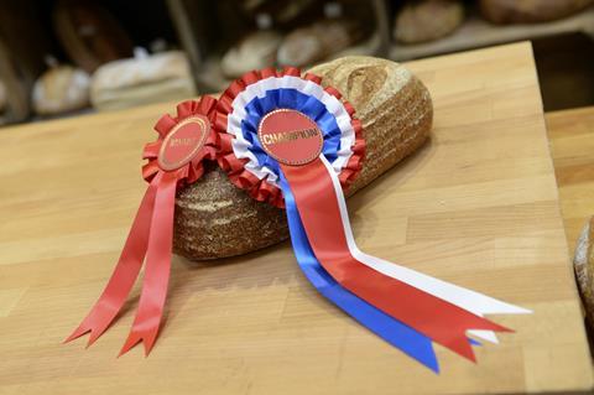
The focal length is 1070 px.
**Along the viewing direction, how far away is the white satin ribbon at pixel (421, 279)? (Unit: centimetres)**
86.9 centimetres

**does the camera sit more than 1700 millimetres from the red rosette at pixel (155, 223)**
Nope

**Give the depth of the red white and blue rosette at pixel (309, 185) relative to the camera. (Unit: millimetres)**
924 millimetres

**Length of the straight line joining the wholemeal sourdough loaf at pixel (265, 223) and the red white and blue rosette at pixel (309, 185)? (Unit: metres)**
0.060 metres

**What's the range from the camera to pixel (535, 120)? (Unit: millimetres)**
1071 millimetres

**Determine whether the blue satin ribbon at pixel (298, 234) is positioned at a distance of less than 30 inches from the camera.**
Nope

